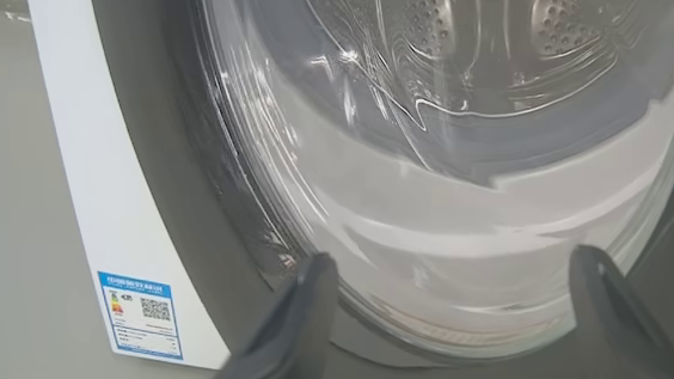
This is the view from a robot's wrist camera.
Find the distance between the big white front-loading washing machine located at column 63, row 103 and the point at column 142, row 224. Roughly is fine.

4 in

Find the distance between the point at column 65, row 350 and the point at column 4, row 112. Roughly is fine.

20 in

Find the distance between the point at column 86, row 141 and the point at column 42, row 368. Roughly is fine.

11 in

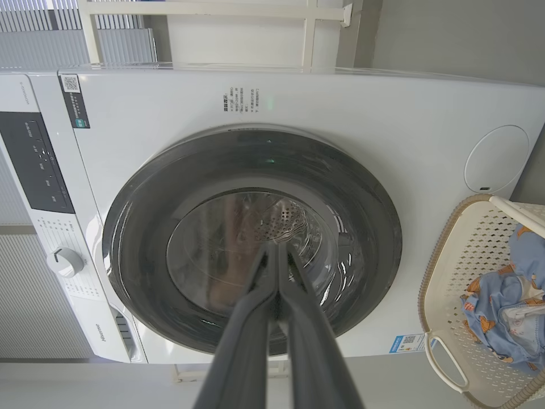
Find the distance between the door located at column 133, row 250 and the dial located at column 65, row 263. Roughly is fine.

6 in

Find the distance between the point at column 499, row 145 and the point at column 374, row 332. Roughly is fine.

16 in

Find the distance between the point at column 441, row 67 and the point at column 49, row 385. Roughly is fine.

105 in

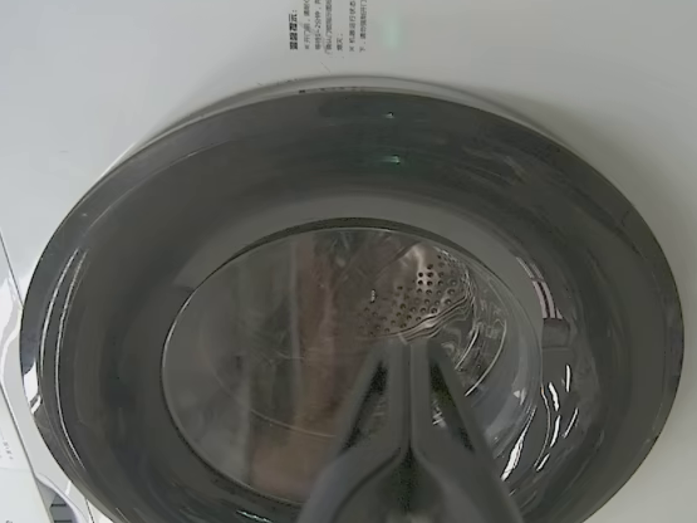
Find the distance between the door located at column 114, row 306 and the point at column 567, row 3. Roughly is fine.

13 in

Find the distance between the point at column 197, row 311 and the point at column 445, row 66. Roughly is fine.

10 in

Find the distance between the point at column 369, row 203 and the point at column 274, row 433. Roughly is fine.

10 in

